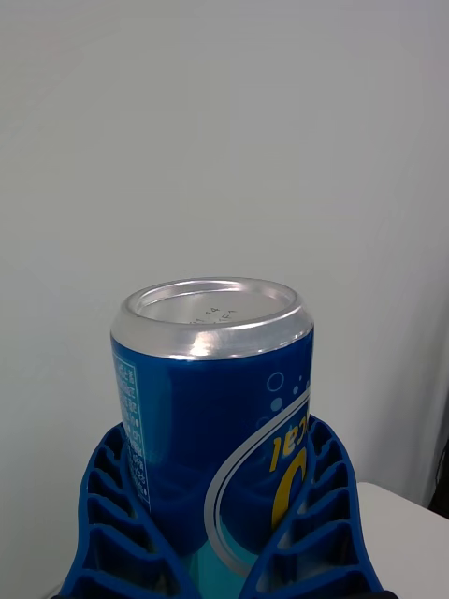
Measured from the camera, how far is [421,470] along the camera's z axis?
799mm

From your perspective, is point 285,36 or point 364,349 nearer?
point 285,36

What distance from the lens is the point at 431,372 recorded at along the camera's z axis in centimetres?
70.4

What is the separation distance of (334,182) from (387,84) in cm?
14.2

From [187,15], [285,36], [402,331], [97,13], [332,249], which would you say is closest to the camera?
[97,13]

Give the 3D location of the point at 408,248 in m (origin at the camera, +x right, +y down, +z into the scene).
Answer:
(0.263, -0.075, 0.520)

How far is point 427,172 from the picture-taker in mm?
514

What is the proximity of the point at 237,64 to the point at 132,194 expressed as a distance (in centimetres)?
12.5

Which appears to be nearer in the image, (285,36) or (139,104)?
(139,104)

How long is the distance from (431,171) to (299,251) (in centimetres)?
31.8

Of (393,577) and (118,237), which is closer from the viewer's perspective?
(118,237)

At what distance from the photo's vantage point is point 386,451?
0.628m

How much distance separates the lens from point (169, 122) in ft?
0.767

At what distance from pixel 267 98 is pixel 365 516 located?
58.6 centimetres

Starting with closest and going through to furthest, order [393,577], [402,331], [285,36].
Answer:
1. [285,36]
2. [393,577]
3. [402,331]

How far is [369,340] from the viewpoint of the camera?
0.490 meters

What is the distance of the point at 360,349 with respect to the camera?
478 millimetres

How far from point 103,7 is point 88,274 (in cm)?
14.7

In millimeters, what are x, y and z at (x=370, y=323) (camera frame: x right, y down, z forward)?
(195, 29, 485)

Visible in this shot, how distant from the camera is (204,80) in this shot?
0.244 m

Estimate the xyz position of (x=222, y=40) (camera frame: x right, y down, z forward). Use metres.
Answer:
(-0.001, -0.177, 0.247)

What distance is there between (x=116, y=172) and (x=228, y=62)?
0.385ft

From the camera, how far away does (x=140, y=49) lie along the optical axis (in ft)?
0.701
